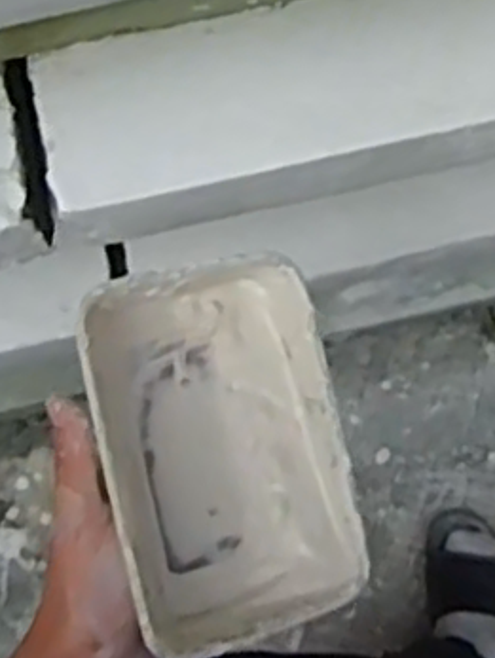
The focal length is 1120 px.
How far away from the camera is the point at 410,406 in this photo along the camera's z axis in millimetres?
1592

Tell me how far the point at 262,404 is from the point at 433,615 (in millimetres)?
1028

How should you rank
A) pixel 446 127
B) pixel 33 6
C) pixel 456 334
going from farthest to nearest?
pixel 456 334
pixel 446 127
pixel 33 6

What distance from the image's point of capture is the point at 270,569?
0.555 m

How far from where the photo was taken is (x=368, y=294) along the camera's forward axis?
1.101 meters

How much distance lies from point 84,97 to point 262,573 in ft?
0.817

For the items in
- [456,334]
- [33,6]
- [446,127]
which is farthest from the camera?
[456,334]

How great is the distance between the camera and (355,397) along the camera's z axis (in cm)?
159.3

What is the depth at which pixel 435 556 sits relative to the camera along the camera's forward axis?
1535mm

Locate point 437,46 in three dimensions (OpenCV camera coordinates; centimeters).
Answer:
(9.6, -14.3, 55.2)

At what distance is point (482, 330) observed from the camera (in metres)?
1.604

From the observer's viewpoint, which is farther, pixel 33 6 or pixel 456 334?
pixel 456 334

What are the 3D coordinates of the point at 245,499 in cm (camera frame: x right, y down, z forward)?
(0.0, 8.3, 56.3)

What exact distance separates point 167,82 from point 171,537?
0.222 metres

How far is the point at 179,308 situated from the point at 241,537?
116mm

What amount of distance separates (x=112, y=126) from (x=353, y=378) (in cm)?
107.1

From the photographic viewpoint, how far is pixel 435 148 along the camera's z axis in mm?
563

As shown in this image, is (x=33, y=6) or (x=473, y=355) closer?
(x=33, y=6)

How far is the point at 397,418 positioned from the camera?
1593mm

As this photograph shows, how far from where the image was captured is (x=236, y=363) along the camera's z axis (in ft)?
1.856

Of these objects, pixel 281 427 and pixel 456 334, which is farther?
pixel 456 334

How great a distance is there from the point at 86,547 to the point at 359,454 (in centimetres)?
110.9

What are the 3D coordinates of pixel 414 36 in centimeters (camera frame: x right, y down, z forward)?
(8.5, -14.8, 55.3)
